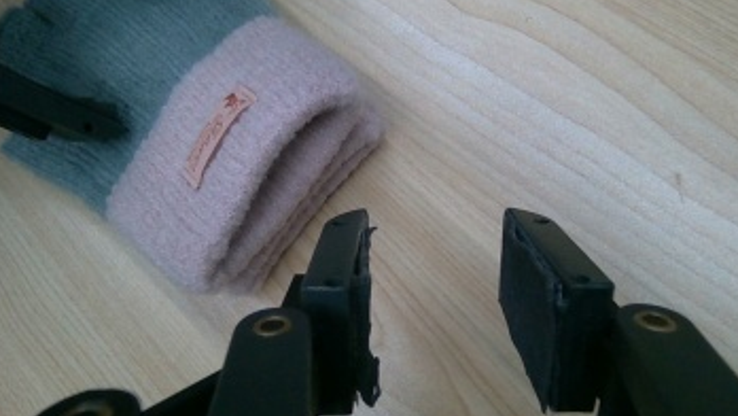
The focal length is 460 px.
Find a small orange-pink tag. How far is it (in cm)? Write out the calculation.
Pixel: (238, 102)
Edge pixels: (187, 178), (246, 87)
Apparent size = √((246 - 187)² + (178 - 87)²) = 108 px
True size ≈ 3.1 cm
Depth = focal length · true size / apparent size = 460 · 3.1 / 108 = 13.2 cm
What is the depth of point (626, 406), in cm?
6.5
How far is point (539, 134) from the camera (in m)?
0.158
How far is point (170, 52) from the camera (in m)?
0.171
